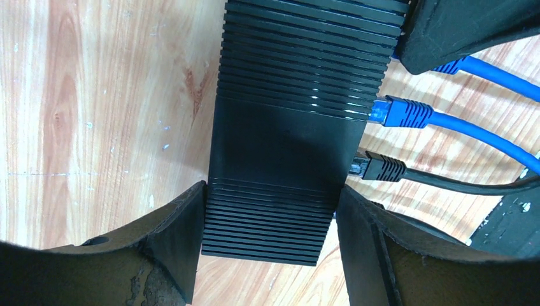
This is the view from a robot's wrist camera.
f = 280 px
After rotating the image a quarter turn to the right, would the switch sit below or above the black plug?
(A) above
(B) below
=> A
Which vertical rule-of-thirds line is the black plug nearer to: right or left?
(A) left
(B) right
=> B
